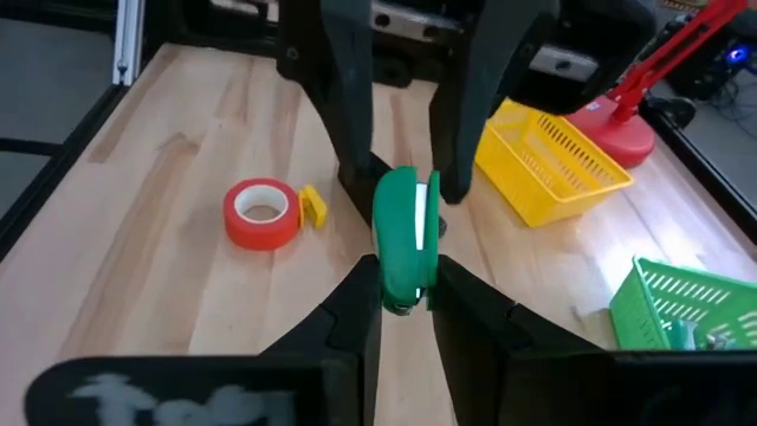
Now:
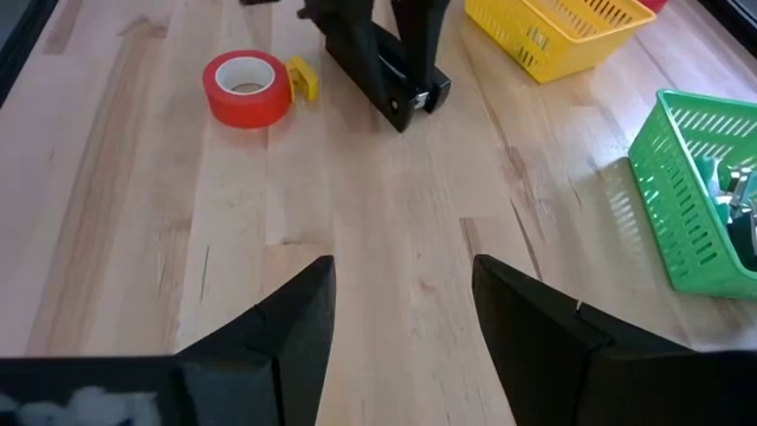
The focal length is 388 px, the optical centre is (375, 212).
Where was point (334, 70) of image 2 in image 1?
[342, 198]
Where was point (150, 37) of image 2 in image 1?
[183, 153]
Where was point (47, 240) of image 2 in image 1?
[51, 349]
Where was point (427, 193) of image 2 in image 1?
[415, 331]
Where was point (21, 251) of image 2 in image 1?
[24, 358]
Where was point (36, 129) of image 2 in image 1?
[66, 233]
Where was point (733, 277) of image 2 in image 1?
out of view
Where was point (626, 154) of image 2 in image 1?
[608, 305]
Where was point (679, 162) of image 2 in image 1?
[653, 330]
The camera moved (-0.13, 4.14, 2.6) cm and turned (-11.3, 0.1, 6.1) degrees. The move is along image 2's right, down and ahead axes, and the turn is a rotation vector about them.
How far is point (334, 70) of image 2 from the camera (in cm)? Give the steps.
Same point in image 1: (342, 198)
Lens distortion: small
With the camera's turn undone = (342, 198) rotated by (11.3, -0.1, -6.1) degrees = (335, 124)
Disparity in y = 124 - 70 = 54 px
Pixels from centre = 124 - 212 = -88 px
Depth = (focal length * move down - pixels from centre * move ahead) / disparity = (388 * 4.14 - (-88) * 2.6) / 54 = (1606.32 - (-228.8)) / 54 = 1835.12 / 54 = 34.0 cm
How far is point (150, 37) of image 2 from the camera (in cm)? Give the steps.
Same point in image 1: (183, 153)
Lens distortion: small
With the camera's turn undone = (183, 153) rotated by (11.3, -0.1, -6.1) degrees = (164, 94)
Disparity in y = 94 - 37 = 57 px
Pixels from centre = 94 - 212 = -118 px
Depth = (focal length * move down - pixels from centre * move ahead) / disparity = (388 * 4.14 - (-118) * 2.6) / 57 = (1606.32 - (-306.8)) / 57 = 1913.12 / 57 = 33.6 cm
